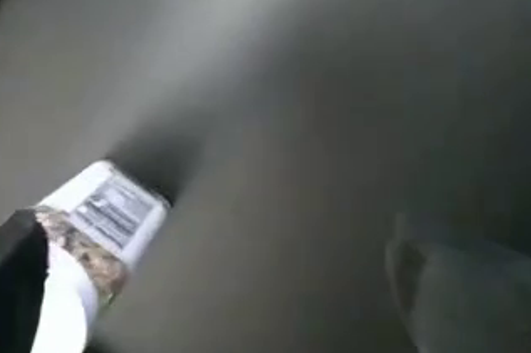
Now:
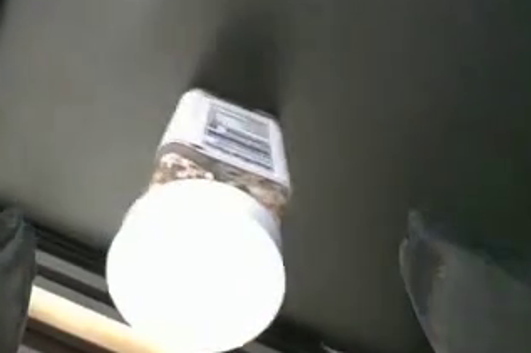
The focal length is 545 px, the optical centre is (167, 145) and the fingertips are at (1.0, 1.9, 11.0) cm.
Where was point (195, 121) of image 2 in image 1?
[82, 190]
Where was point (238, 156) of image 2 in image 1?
[99, 229]
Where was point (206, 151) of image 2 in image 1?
[71, 219]
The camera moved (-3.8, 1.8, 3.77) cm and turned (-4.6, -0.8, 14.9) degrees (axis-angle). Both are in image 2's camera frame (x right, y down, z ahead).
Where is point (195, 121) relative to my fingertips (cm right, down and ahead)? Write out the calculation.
Same point in image 1: (82, 190)
Lens distortion: small
Corrected for the turn = (82, 190) rotated by (4.6, 0.8, -14.9) degrees = (99, 166)
Parallax in x = 99 - 195 = -96 px
Pixels from centre = 99 - 167 = -68 px
Depth = (focal length × move right - pixels from centre × move ahead) / parallax = (545 × (-3.8) - (-68) × 3.77) / (-96) = (-2071 - (-256.36)) / (-96) = -1814.64 / (-96) = 18.9 cm
Right of the camera = (x - centre x) × depth / focal length = (195 - 167) × 18.9 / 545 = 1.0 cm
Down from the camera = (y - centre y) × depth / focal length = (121 - 145) × 18.9 / 545 = -0.8 cm
Offset = (right, down, depth) - fingertips = (1.0, -0.8, 18.9) - (1.0, 1.9, 11.0) = (0.0, -2.7, 7.9) cm
Between the fingers? no
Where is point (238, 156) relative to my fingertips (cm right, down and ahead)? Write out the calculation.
Same point in image 1: (99, 229)
Lens distortion: small
Corrected for the turn = (99, 229) rotated by (4.6, 0.8, -14.9) degrees = (125, 199)
Parallax in x = 125 - 238 = -113 px
Pixels from centre = 125 - 167 = -42 px
Depth = (focal length × move right - pixels from centre × move ahead) / parallax = (545 × (-3.8) - (-42) × 3.77) / (-113) = (-2071 - (-158.34)) / (-113) = -1912.66 / (-113) = 16.9 cm
Right of the camera = (x - centre x) × depth / focal length = (238 - 167) × 16.9 / 545 = 2.2 cm
Down from the camera = (y - centre y) × depth / focal length = (156 - 145) × 16.9 / 545 = 0.3 cm
Offset = (right, down, depth) - fingertips = (2.2, 0.3, 16.9) - (1.0, 1.9, 11.0) = (1.2, -1.6, 5.9) cm
Between the fingers? no
